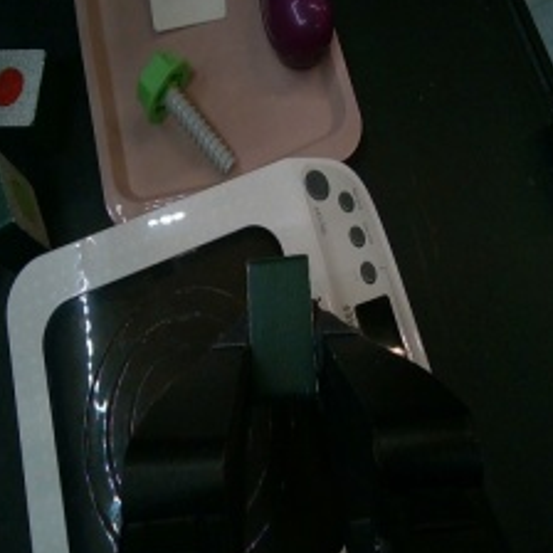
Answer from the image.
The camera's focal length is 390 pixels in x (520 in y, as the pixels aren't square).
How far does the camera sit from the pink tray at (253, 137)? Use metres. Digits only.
0.218
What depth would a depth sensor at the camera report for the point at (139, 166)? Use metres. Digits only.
0.212
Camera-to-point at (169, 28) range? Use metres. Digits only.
0.227
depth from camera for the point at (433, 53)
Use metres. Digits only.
0.235
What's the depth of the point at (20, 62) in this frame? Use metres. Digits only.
0.197
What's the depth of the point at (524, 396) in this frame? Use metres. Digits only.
0.199
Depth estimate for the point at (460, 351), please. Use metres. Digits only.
0.202
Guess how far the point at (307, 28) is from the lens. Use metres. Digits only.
0.203
